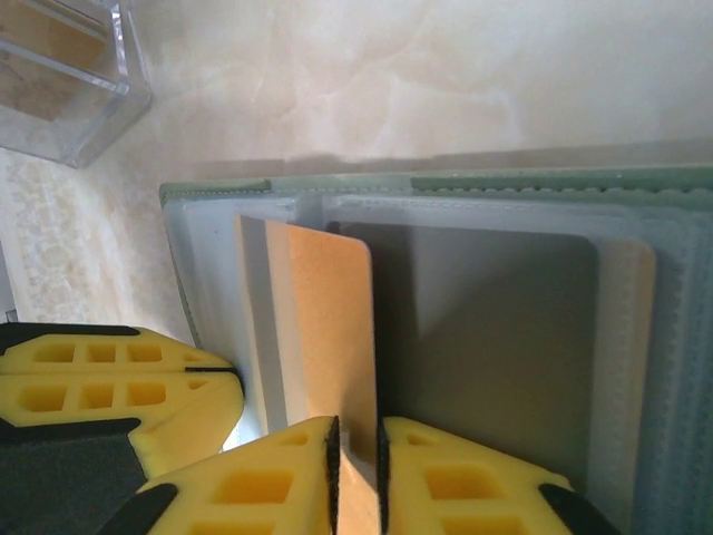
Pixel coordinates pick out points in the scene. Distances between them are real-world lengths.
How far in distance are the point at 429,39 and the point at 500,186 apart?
0.030 meters

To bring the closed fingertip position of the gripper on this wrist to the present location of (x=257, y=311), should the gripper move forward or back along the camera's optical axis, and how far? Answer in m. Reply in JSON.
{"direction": "forward", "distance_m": 0.026}

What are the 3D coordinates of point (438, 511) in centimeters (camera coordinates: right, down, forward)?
(1.1, 3.2, 5.8)

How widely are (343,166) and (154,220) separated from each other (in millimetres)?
113

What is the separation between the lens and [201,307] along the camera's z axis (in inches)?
6.03

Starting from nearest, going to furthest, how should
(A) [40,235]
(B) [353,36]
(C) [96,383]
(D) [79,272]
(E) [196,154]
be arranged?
(B) [353,36], (C) [96,383], (E) [196,154], (D) [79,272], (A) [40,235]

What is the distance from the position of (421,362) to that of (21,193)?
393 mm

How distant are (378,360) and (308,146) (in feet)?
0.172

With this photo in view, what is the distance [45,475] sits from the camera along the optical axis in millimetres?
97

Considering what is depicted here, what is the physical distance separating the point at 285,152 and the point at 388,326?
52 mm

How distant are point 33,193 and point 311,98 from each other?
1.028 feet

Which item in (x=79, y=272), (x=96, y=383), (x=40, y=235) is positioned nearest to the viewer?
(x=96, y=383)

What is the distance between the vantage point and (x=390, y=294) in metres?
0.088

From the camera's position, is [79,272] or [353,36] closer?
[353,36]

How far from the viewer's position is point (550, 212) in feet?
0.206

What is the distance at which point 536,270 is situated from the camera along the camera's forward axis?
0.065 m

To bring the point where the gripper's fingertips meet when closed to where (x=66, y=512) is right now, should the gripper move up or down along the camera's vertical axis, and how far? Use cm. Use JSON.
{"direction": "down", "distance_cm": 2.1}

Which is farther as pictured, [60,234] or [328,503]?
[60,234]

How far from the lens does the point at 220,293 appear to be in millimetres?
137

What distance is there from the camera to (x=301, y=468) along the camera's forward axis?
0.068 m

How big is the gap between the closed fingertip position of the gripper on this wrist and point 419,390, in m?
0.018

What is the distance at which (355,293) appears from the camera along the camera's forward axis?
0.085 m

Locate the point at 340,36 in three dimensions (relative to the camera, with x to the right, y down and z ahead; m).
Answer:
(-0.003, -0.049, 0.090)

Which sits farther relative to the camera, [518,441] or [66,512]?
[66,512]

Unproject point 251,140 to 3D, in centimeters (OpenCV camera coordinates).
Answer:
(-2.9, -3.6, 12.0)

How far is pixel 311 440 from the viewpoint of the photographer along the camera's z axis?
0.078 metres

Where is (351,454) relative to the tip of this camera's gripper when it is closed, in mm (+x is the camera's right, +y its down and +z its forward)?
(-2, 5, 4)
